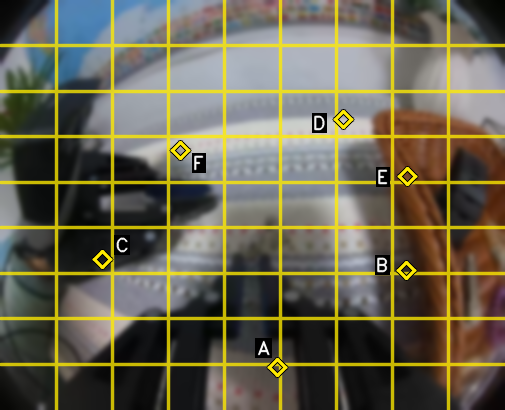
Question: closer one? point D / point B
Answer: point B

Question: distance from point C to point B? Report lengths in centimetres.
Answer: 20.3 cm

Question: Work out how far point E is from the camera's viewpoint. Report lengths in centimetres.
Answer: 7.4 cm

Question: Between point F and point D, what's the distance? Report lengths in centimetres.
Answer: 21.7 cm

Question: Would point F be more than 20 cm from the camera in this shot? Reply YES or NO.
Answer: YES

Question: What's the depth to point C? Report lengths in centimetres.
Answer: 9.0 cm

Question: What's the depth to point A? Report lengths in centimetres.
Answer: 9.2 cm

